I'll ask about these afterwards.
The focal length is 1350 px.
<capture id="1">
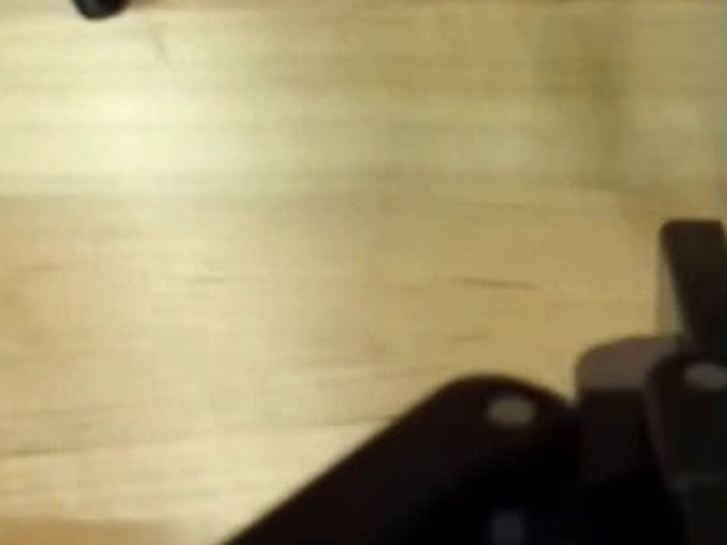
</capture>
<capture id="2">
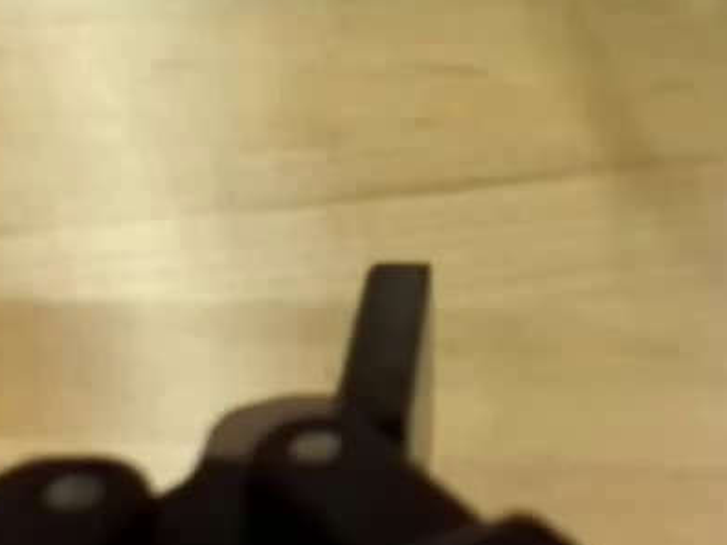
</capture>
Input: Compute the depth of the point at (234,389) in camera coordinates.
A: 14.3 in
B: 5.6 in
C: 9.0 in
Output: C: 9.0 in
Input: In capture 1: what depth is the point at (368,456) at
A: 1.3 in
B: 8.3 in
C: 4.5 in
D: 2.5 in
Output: C: 4.5 in
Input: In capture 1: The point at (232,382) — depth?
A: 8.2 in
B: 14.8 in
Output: A: 8.2 in
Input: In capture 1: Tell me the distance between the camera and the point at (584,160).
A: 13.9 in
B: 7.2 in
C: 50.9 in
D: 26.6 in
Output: B: 7.2 in
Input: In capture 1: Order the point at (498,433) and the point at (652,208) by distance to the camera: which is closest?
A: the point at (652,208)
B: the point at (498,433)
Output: B: the point at (498,433)
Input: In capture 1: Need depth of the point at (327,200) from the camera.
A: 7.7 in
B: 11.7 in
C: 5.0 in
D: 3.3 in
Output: A: 7.7 in
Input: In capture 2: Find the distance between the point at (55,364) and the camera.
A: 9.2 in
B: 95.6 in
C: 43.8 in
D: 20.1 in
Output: A: 9.2 in
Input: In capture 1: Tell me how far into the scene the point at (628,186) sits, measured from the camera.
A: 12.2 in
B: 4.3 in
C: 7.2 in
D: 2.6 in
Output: C: 7.2 in
